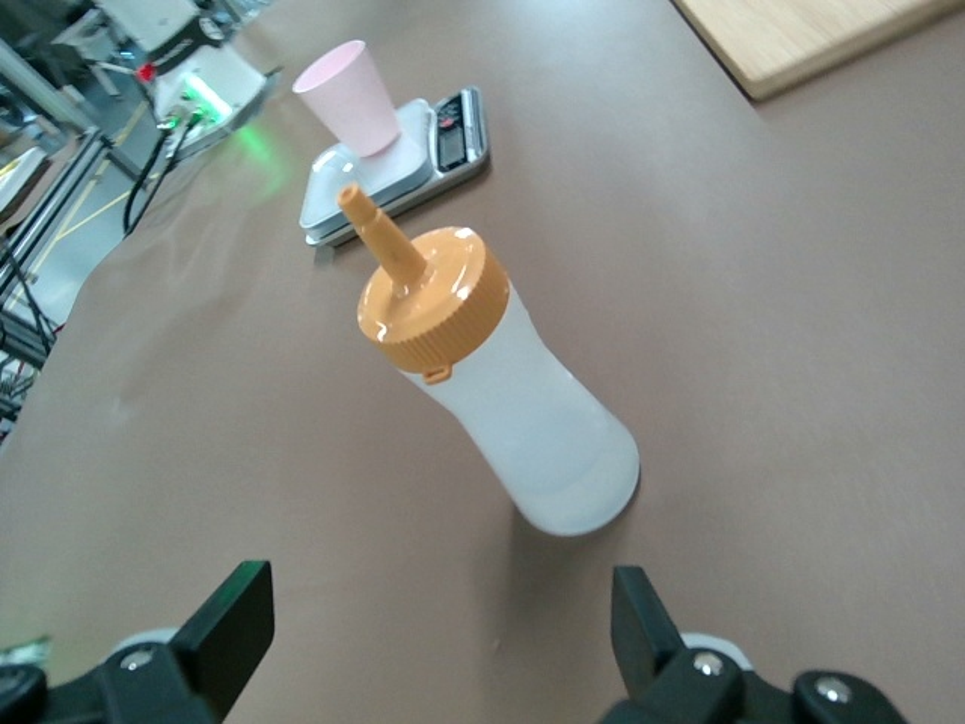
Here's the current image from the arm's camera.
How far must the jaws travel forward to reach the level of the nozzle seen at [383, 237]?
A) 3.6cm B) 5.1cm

A)

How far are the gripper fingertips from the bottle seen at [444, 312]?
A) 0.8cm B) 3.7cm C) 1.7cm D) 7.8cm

D)

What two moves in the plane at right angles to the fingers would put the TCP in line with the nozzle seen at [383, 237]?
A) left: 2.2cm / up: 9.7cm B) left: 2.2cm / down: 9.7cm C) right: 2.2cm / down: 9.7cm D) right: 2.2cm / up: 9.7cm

A)

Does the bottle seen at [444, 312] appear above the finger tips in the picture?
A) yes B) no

A)

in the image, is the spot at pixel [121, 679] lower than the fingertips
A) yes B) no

A)

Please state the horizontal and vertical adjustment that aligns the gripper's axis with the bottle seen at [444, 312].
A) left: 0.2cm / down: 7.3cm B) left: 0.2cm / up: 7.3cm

B)

